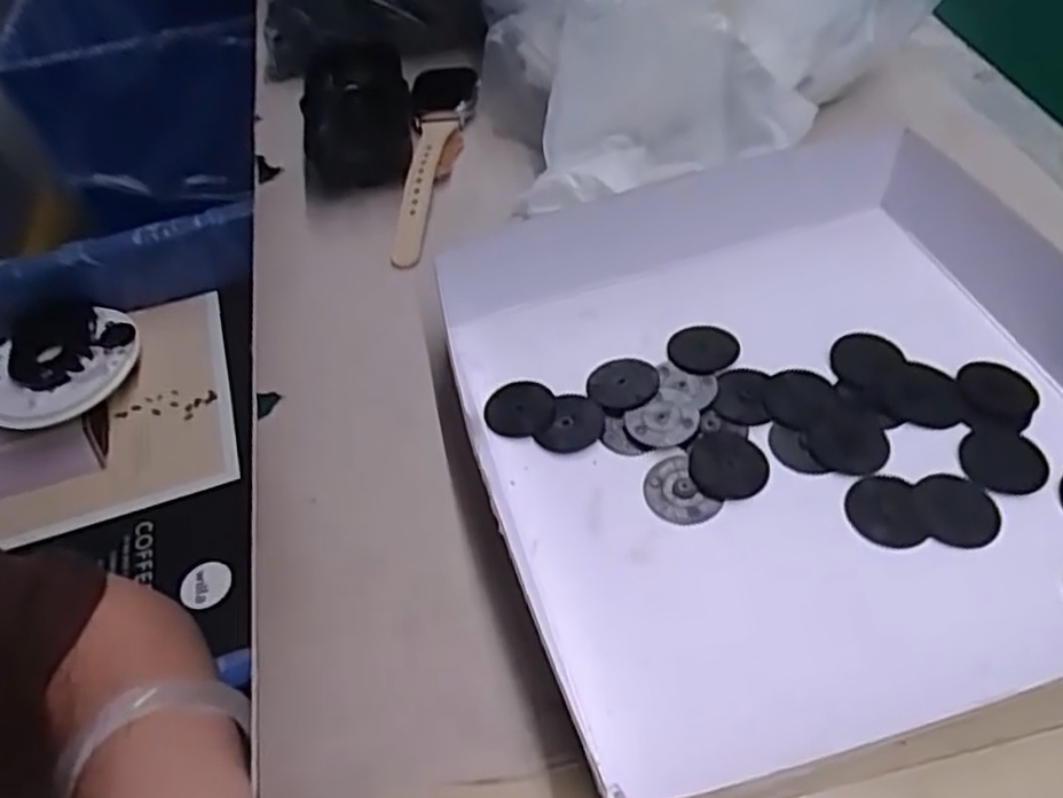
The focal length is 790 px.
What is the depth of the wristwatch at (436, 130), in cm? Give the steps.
Opposite edges: (438, 69), (413, 266)
Actual span ≈ 10.0 cm
Span in the image = √((438 - 413)² + (266 - 69)²) = 199 px
Depth = focal length · actual span / span in the image = 790 · 10.0 / 199 = 39.7 cm
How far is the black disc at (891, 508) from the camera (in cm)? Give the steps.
Opposite edges: (845, 512), (918, 512)
Actual span ≈ 2.4 cm
Span in the image = 918 - 845 = 73 px
Depth = focal length · actual span / span in the image = 790 · 2.4 / 73 = 26.0 cm
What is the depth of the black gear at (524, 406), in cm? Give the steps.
Opposite edges: (484, 409), (555, 409)
Actual span ≈ 2.7 cm
Span in the image = 555 - 484 = 71 px
Depth = focal length · actual span / span in the image = 790 · 2.7 / 71 = 30.0 cm
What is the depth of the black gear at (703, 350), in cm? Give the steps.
Opposite edges: (666, 350), (740, 350)
Actual span ≈ 2.9 cm
Span in the image = 740 - 666 = 74 px
Depth = focal length · actual span / span in the image = 790 · 2.9 / 74 = 31.0 cm
